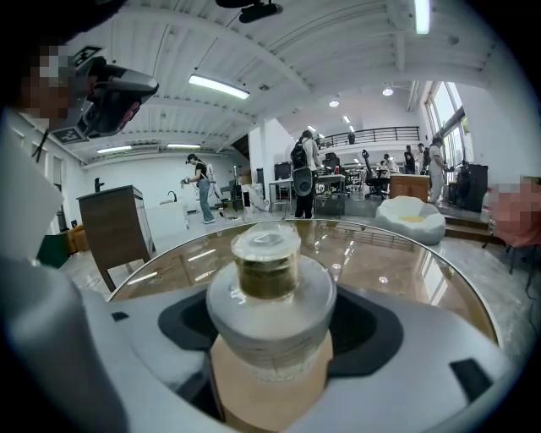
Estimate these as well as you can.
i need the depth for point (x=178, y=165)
4.42 m.
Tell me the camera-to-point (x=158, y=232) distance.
That's 1.92 m.
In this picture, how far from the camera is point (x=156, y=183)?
3.96 m or so.
